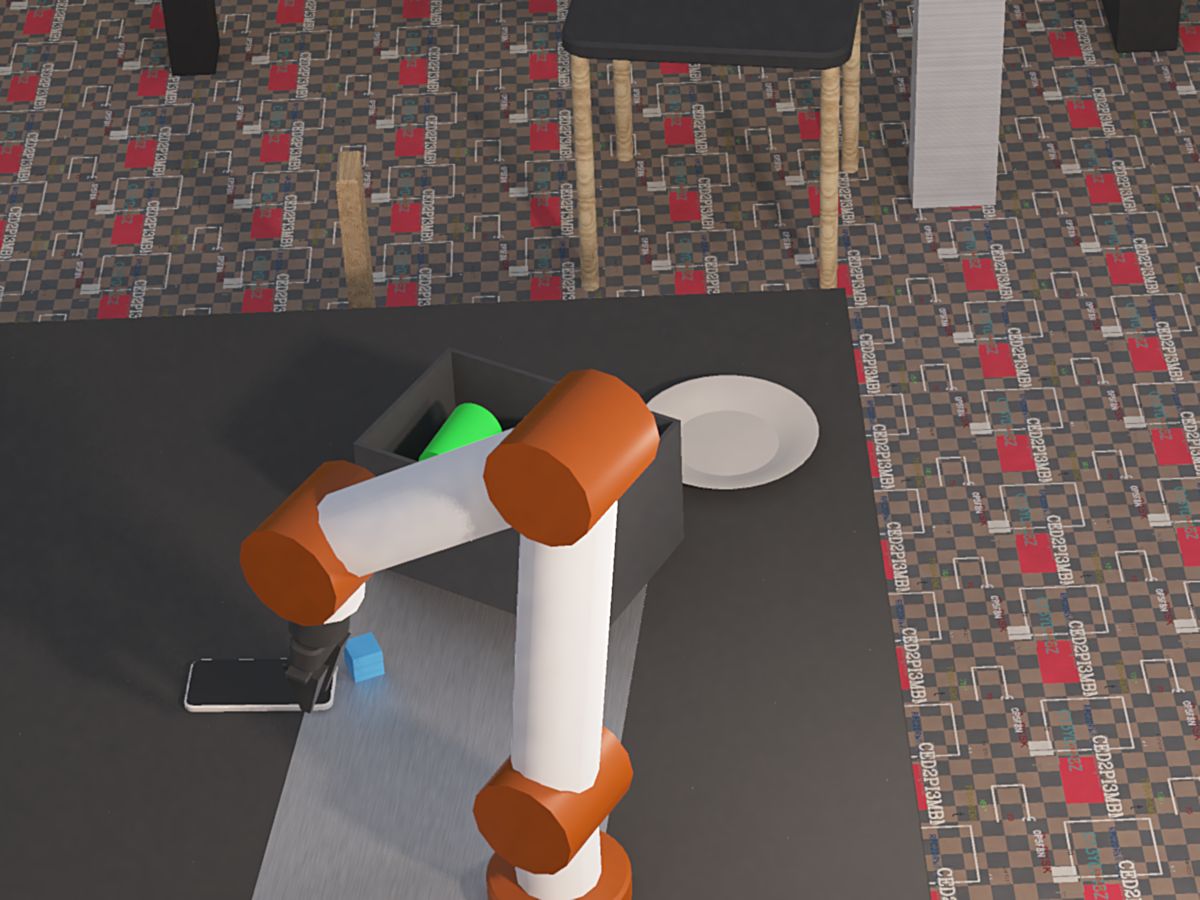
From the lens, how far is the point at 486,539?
343.5cm

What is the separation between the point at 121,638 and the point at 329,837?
1.327 feet

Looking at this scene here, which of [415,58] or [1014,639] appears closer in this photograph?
[1014,639]

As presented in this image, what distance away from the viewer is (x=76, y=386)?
3.845 m

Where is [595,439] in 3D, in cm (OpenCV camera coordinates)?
(-0.4, -0.9, 272.4)

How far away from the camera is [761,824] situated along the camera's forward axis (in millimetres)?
3214

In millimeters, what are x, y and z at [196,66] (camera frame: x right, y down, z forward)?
(-713, -677, 5570)

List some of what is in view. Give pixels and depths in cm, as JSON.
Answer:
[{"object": "phone", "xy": [245, 687], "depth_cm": 339.2}, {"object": "plate", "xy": [738, 430], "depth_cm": 372.2}]

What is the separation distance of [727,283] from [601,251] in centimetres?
22.5

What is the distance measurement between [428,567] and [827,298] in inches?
27.96

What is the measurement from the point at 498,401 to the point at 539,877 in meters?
0.703

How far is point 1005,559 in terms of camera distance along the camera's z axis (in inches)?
175.90

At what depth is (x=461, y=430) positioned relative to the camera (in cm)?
348.5

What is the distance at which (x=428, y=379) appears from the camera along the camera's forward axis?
3.557m

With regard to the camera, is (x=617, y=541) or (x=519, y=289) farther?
(x=519, y=289)

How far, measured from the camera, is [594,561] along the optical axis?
110.58 inches

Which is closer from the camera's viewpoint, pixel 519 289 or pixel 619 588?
pixel 619 588

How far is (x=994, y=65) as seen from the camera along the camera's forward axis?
500.1 centimetres
